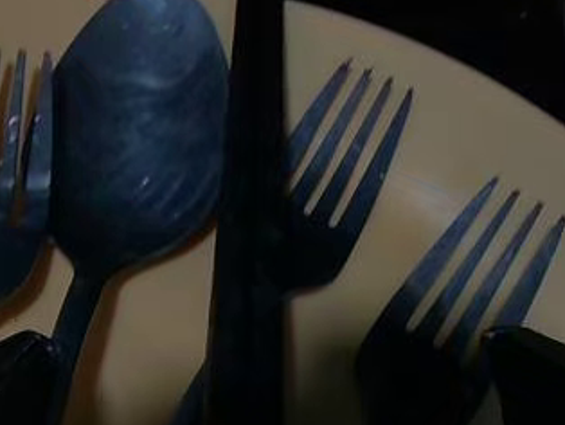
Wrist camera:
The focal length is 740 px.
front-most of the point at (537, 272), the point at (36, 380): the point at (36, 380)
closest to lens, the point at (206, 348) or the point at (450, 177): the point at (206, 348)
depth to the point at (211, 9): 6.2 inches
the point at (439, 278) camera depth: 5.6 inches
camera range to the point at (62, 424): 4.3 inches
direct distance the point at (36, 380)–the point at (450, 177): 3.9 inches
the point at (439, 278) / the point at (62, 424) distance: 3.0 inches
